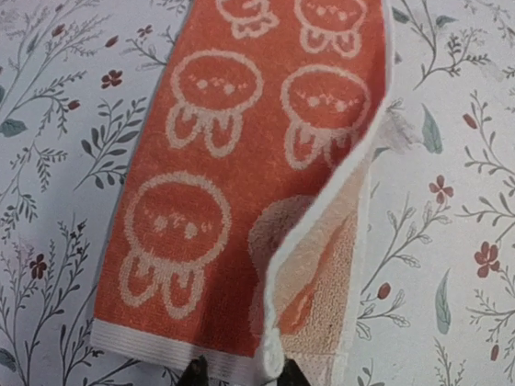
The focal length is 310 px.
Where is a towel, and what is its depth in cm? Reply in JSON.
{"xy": [272, 89], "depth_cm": 15.9}
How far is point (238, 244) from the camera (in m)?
0.138
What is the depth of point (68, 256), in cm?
15.5
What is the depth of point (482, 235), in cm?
13.3
